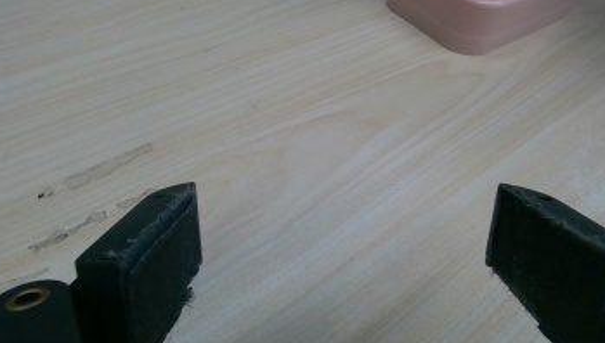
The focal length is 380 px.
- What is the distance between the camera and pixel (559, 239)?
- 7.5 centimetres, roughly.
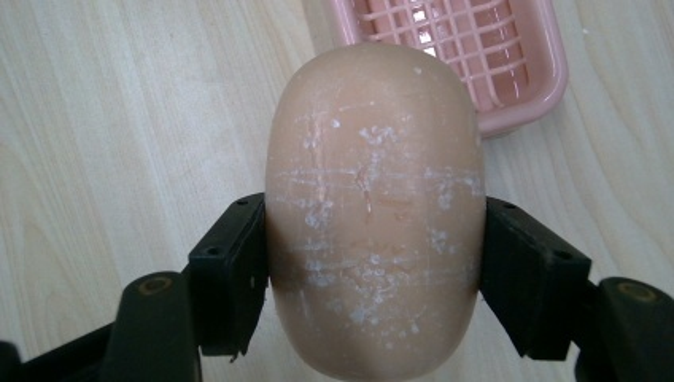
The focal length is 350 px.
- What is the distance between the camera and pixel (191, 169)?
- 17.5 centimetres, roughly.
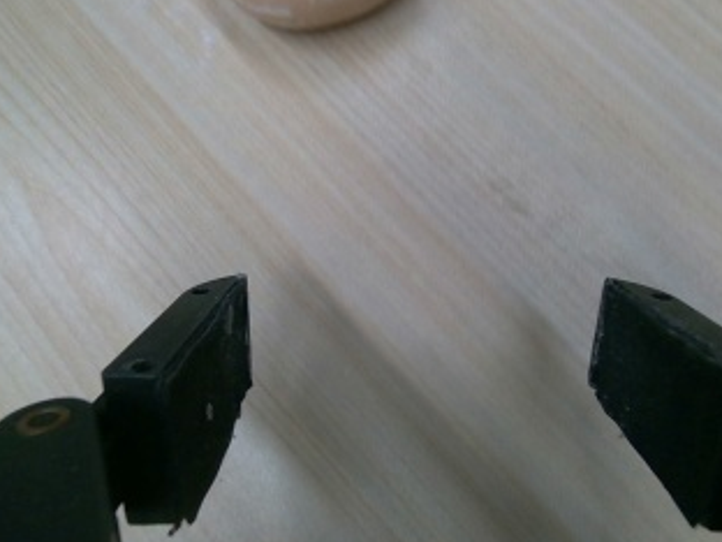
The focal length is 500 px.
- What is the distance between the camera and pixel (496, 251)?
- 12.4 centimetres, roughly.
